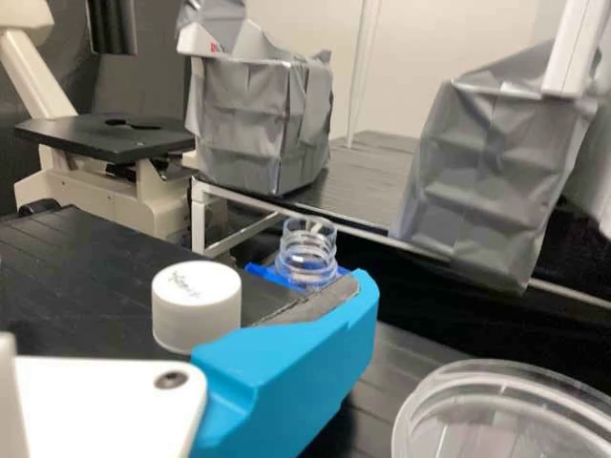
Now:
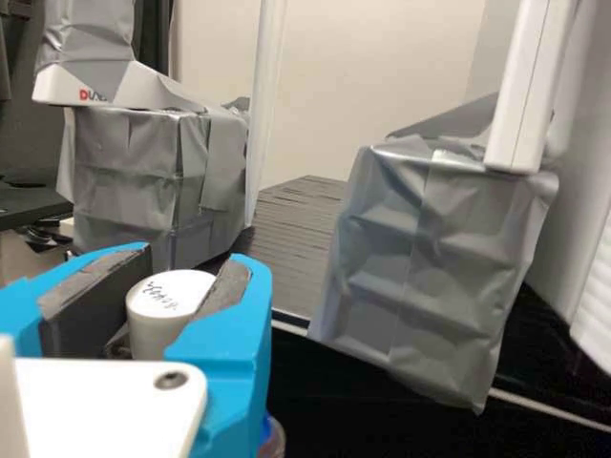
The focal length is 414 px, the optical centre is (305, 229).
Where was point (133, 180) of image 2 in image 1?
[249, 117]
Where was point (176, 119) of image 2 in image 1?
[288, 67]
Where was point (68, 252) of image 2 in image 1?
[192, 177]
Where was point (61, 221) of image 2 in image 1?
[184, 154]
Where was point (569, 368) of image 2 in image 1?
[598, 257]
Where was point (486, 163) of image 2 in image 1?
[542, 90]
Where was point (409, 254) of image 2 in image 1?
[476, 166]
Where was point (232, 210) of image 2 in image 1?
[318, 147]
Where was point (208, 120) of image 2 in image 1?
[307, 69]
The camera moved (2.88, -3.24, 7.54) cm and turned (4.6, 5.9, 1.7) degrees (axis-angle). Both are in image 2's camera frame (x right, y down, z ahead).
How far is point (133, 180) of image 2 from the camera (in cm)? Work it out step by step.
In image 1: (249, 117)
Lens distortion: small
Corrected for the turn = (249, 117) rotated by (-4.6, -5.9, -1.7) degrees = (203, 153)
Shift in x = 203 − 133 = 70 px
Pixels from centre = 203 − 305 = -102 px
Depth = (focal length × move right − pixels from centre × move ahead) ÷ shift = (414 × 2.88 − (-102) × 7.54) ÷ 70 = (1192.32 − (-769.08)) ÷ 70 = 1961.4 ÷ 70 = 28.0 cm
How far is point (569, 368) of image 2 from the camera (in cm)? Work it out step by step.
In image 1: (598, 257)
Lens distortion: small
Corrected for the turn = (598, 257) rotated by (-4.6, -5.9, -1.7) degrees = (541, 280)
Shift in y = 280 − 368 = -88 px
Pixels from centre = 280 − 229 = 51 px
Depth = (focal length × move down − pixels from centre × move ahead) ÷ shift = (414 × (-3.24) − 51 × 7.54) ÷ (-88) = (-1341.36 − 384.54) ÷ (-88) = -1725.9 ÷ (-88) = 19.6 cm
